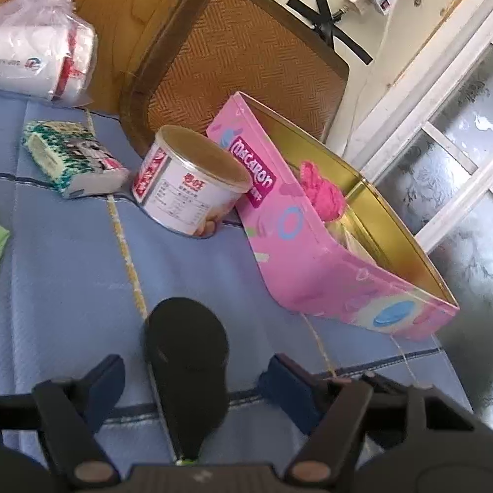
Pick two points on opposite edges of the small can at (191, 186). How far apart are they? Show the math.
Actual span: about 7.4 cm
Endpoints: (145, 155), (228, 210)
Span in pixels = sqrt((228 - 145)^2 + (210 - 155)^2) = 100 px
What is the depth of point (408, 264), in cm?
47.8
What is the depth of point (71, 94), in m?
0.308
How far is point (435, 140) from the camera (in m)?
0.585
